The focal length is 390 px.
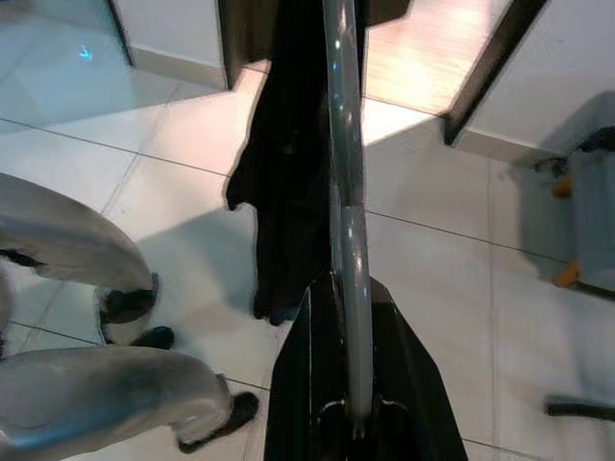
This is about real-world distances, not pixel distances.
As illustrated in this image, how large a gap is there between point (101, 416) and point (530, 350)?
3.071ft

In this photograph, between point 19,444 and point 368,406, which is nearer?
point 368,406

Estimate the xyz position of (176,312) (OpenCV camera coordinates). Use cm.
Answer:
(-30.5, 20.7, 92.4)

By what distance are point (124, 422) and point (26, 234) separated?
8.99 inches

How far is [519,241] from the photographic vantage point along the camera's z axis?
1071mm

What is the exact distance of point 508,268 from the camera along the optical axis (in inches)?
40.46

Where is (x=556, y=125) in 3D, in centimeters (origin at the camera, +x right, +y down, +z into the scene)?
(70.9, -28.1, 109.0)

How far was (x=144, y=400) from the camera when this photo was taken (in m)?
0.40

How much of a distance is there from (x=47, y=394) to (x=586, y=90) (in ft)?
4.09

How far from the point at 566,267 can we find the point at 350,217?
3.936 ft

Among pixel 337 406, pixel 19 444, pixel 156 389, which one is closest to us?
pixel 337 406

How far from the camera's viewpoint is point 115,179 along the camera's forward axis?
3.625 feet

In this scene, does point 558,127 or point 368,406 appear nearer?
point 368,406

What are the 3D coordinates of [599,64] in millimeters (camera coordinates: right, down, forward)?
(711, -388, 939)

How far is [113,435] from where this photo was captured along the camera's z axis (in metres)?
0.37

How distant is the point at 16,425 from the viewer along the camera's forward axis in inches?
11.83

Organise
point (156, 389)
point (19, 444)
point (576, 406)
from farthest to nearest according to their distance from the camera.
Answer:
point (576, 406) → point (156, 389) → point (19, 444)

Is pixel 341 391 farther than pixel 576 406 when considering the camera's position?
No

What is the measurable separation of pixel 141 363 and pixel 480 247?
92.1cm

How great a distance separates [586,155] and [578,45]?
11.59 inches

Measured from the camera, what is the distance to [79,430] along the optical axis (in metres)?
0.33

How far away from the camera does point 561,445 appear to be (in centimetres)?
84.5

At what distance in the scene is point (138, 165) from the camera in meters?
1.14
